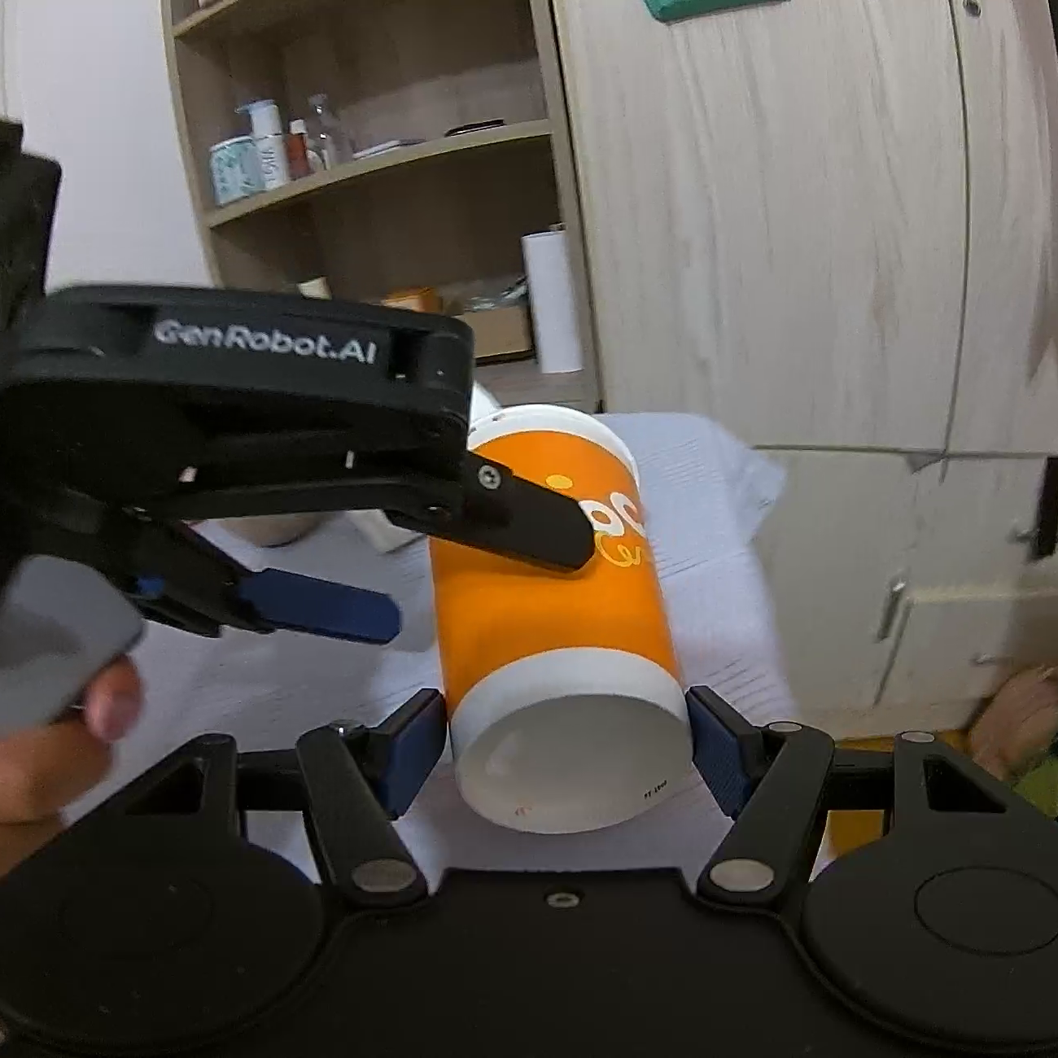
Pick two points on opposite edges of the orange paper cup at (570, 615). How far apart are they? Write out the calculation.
Actual span ≈ 5.3 cm
Endpoints: (437, 636), (662, 601)
Apparent span = √((662 - 437)² + (636 - 601)²) = 228 px
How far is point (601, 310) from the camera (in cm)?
56.4
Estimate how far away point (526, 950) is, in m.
0.048
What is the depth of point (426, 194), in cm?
79.6
